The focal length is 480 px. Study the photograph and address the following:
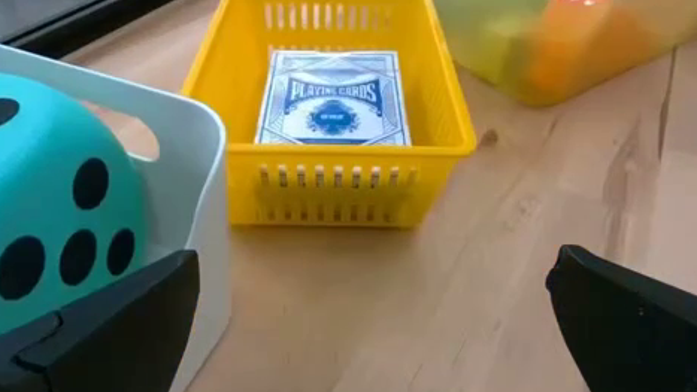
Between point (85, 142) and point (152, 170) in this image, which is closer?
point (85, 142)

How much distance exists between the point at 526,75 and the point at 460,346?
17.0 centimetres

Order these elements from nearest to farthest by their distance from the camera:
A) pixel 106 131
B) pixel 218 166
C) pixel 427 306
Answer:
pixel 218 166
pixel 106 131
pixel 427 306

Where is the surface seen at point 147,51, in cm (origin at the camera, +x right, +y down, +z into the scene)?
(-14.0, -10.0, 32.6)

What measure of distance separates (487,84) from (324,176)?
0.559 ft

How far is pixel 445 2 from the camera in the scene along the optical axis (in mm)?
292

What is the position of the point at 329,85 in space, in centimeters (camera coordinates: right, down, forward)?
(-0.9, -5.2, 22.8)

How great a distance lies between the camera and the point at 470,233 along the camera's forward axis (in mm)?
220

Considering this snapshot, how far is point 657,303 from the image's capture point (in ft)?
0.26

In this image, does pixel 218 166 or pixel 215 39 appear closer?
pixel 218 166

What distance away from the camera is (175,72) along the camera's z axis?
309 mm

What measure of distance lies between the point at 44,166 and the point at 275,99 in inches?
4.31

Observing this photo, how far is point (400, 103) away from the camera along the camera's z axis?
0.22 meters

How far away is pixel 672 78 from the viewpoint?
318mm

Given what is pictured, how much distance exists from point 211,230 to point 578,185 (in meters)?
0.19

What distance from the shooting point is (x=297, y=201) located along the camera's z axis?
19.5 centimetres

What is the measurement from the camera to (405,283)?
200 millimetres

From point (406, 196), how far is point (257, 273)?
6.9cm

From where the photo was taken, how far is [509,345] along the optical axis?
18.2cm

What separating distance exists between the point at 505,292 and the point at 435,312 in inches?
1.22

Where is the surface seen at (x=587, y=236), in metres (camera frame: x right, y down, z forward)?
(0.107, 0.018, 0.221)

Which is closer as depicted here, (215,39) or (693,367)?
(693,367)

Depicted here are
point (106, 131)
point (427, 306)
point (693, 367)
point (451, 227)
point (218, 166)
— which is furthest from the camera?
point (451, 227)
